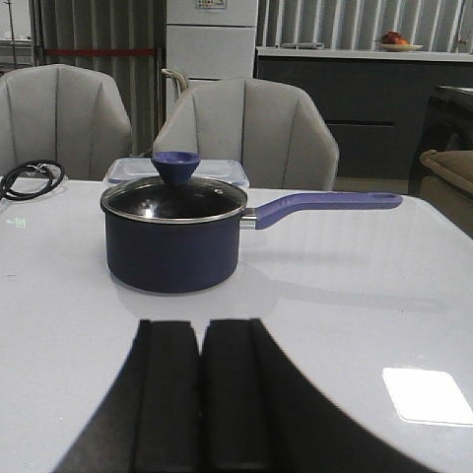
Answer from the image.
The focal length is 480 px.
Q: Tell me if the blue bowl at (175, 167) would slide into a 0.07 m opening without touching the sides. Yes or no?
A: Yes
